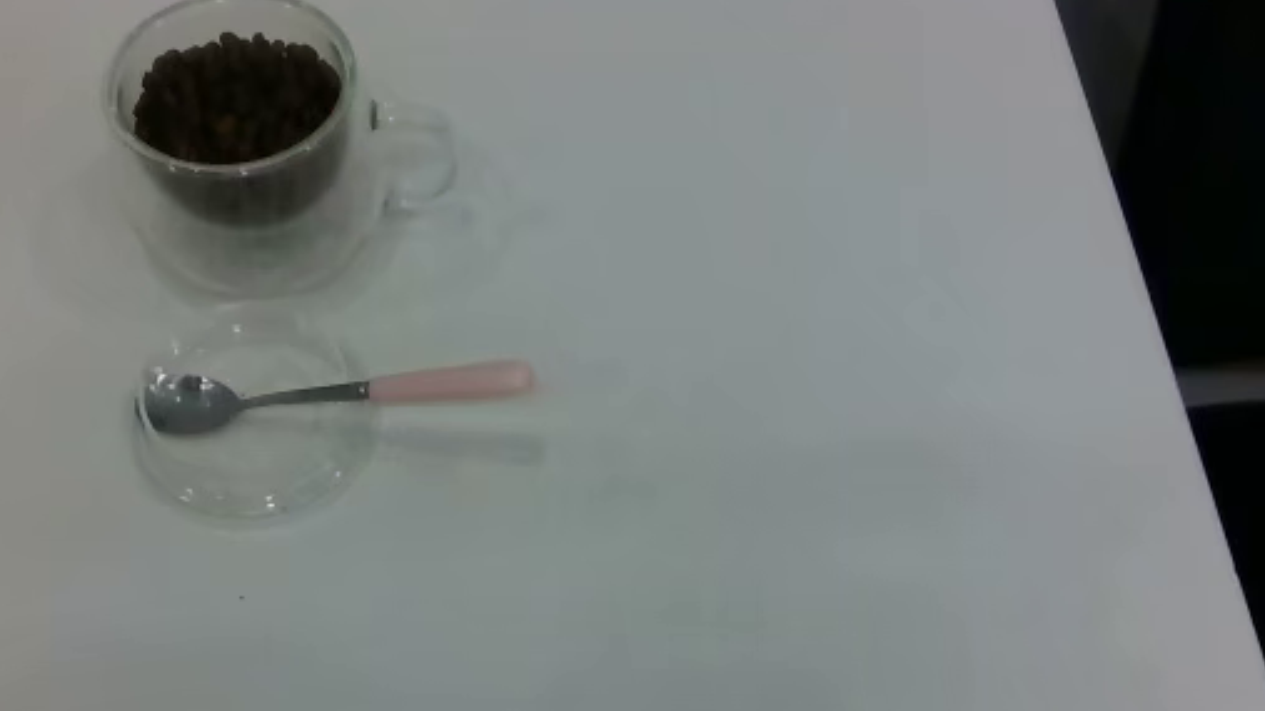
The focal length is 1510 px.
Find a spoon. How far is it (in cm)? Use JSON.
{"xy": [183, 402], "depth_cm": 55.3}
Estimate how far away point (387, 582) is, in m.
0.519
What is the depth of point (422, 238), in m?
0.591
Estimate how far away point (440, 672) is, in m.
0.502
